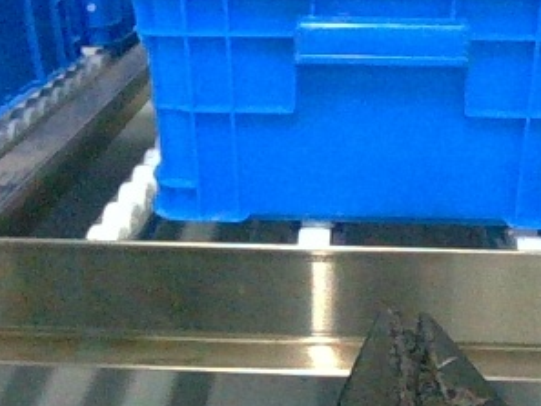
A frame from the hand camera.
[request] Find the difference in distance from the camera, point 79,101 versus point 481,148. Use a full sentence.
[reply] Seen from the camera, point 79,101 lies further off than point 481,148 by about 0.264 m.
[request] Estimate the camera's range to point 11,153. Use a full sentence.
[reply] Point 11,153 has a depth from the camera of 0.595 m.
[request] Am I right that point 368,405 is closer to the camera than point 510,90, or not? Yes or no?
[reply] Yes.
[request] Next, the distance between point 368,405 and point 388,95. Use a full sentence.
[reply] The actual distance between point 368,405 and point 388,95 is close to 0.384 m.
[request] How far away does point 388,95 sit from the point where this was shot? Use a full sentence.
[reply] Point 388,95 is at a depth of 0.447 m.
[request] What's the distance to point 228,348 from the camera position? Use a full sentence.
[reply] Point 228,348 has a depth from the camera of 0.467 m.
